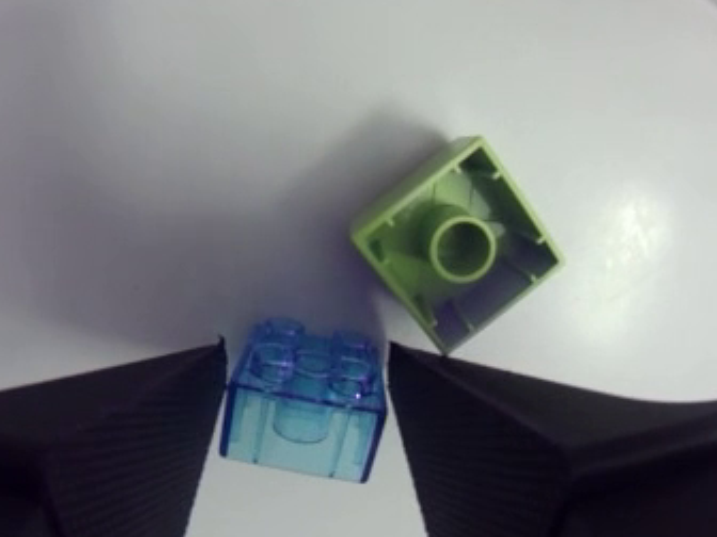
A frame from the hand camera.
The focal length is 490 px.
Edge to edge, the translucent blue duplo brick at x=306, y=412 spans 3.6 centimetres.
Straight-line distance, the translucent blue duplo brick at x=306, y=412 to the light green brick at x=457, y=243: 5.1 centimetres.
The image puts the light green brick at x=457, y=243 at a depth of 9.6 centimetres.
